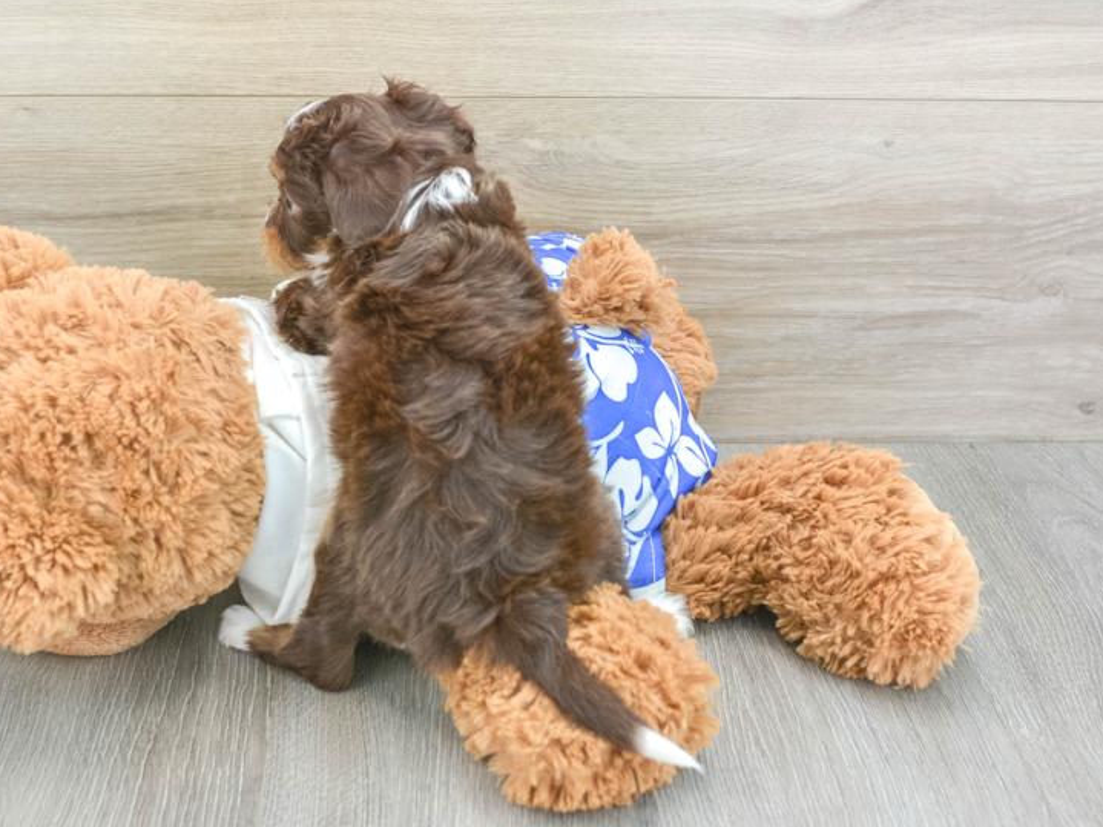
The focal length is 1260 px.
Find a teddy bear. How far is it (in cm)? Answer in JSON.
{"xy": [221, 433], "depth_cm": 61.2}
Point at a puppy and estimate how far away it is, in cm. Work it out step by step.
Pixel: (456, 456)
Endpoints: (405, 152), (493, 658)
Size in pixels = sqrt((493 - 405)^2 + (658 - 152)^2) = 514 px
True size: about 23.7 cm
Distance from the camera = focal length * true size / size in pixels = 1260 * 23.7 / 514 = 58.1 cm
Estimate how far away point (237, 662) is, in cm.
68.8
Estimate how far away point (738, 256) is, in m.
0.844
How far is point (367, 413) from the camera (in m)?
0.578
